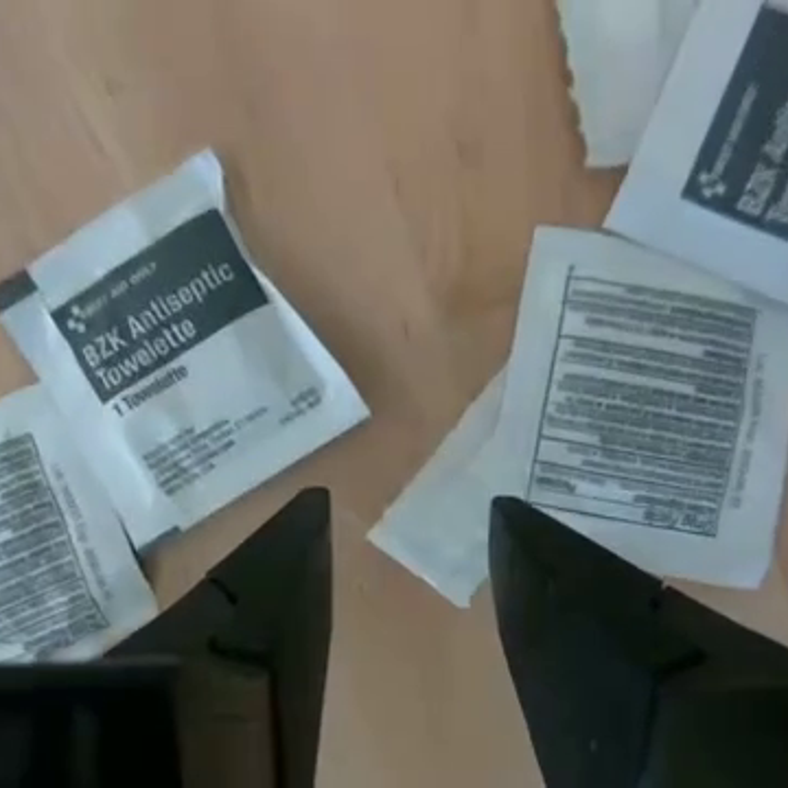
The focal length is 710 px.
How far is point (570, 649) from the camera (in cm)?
7.6
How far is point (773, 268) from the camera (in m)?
0.122
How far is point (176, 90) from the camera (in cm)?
12.8
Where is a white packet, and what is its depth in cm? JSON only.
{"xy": [200, 386], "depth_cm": 12.7}
